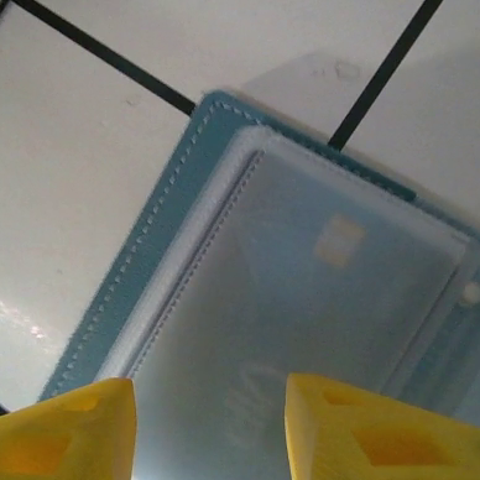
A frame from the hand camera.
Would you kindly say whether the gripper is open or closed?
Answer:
The gripper is open, with a gap between its two jaws.
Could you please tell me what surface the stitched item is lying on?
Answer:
On a tiled surface
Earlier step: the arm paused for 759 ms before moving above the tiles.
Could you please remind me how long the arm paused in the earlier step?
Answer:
The arm paused for 759 ms.
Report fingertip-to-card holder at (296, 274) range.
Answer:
4 cm
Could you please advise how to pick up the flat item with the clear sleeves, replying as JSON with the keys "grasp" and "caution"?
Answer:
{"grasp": "pinch gently at a stitched edge", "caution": "avoid creasing or tearing the clear sleeves"}
